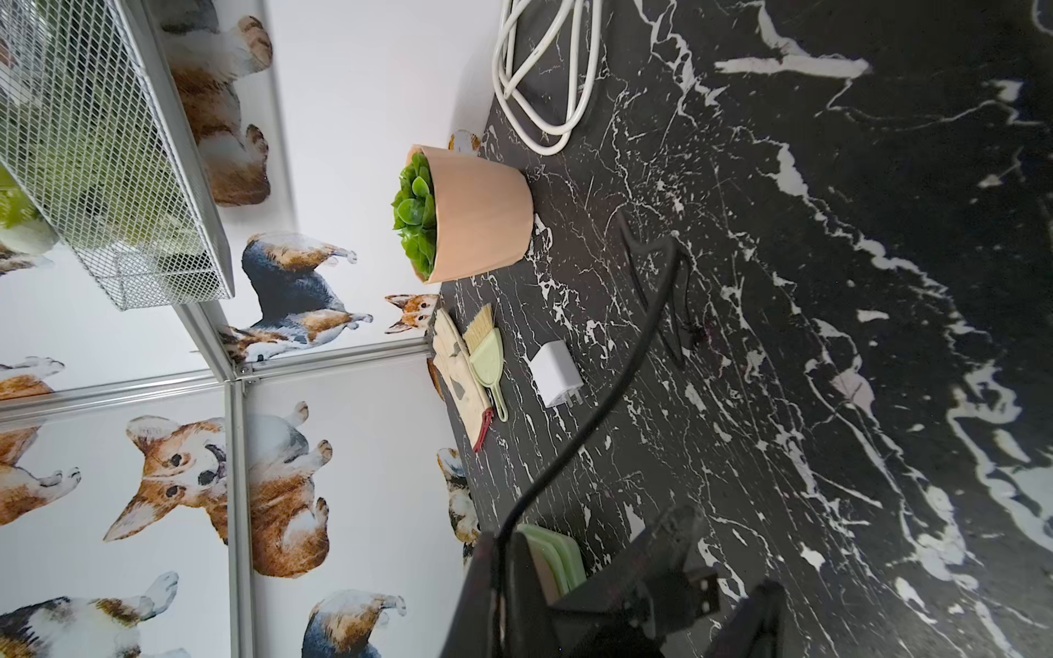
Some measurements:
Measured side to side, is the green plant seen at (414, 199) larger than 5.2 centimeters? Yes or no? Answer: no
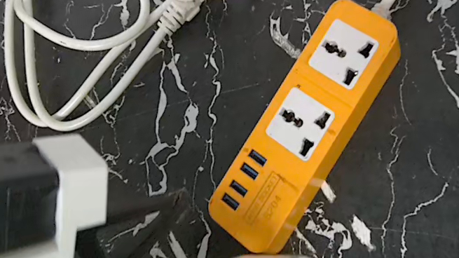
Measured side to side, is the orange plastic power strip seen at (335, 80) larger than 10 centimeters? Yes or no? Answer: no
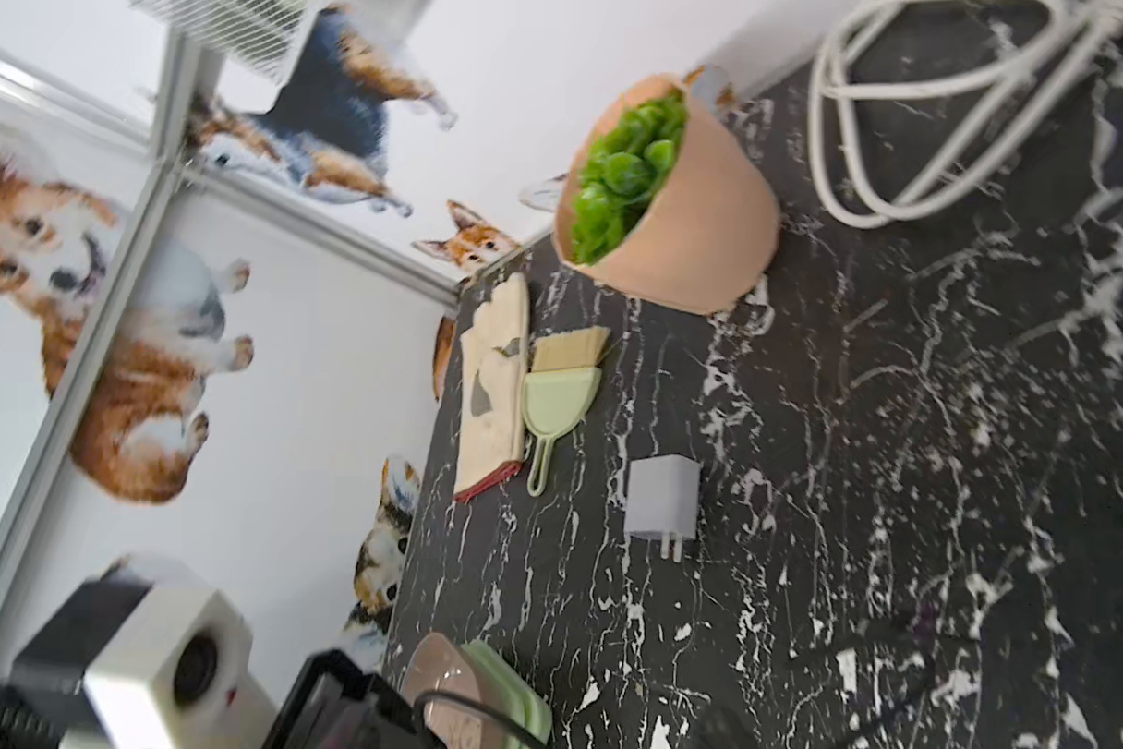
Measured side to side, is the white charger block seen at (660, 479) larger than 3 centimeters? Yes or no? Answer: yes
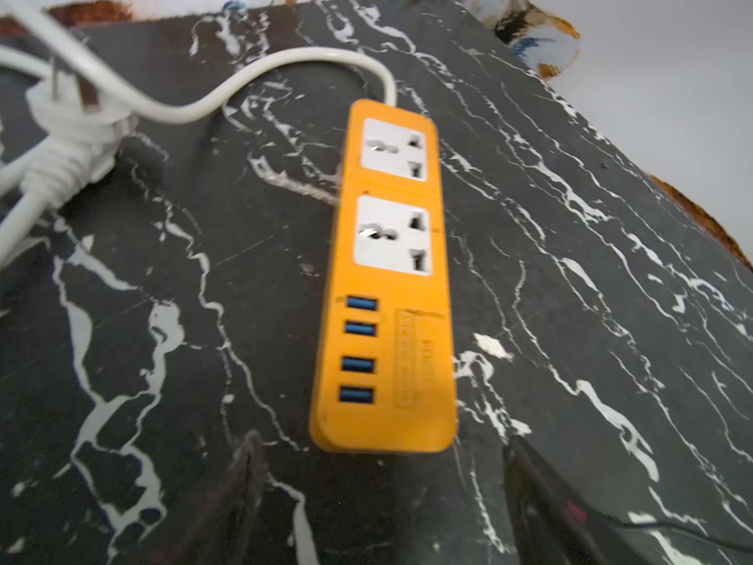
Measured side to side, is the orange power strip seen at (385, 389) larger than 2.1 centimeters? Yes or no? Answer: yes
